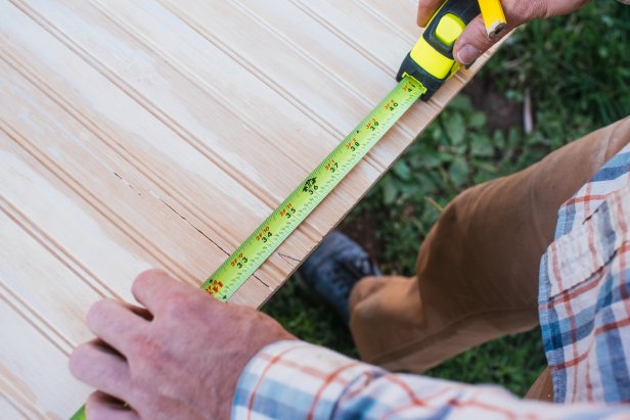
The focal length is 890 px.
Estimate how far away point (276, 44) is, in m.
0.79
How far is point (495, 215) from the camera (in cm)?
88.6
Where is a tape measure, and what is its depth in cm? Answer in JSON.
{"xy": [312, 191], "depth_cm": 75.0}
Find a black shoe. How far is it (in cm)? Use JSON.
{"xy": [335, 271], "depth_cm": 123.2}
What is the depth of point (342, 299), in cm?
121.1
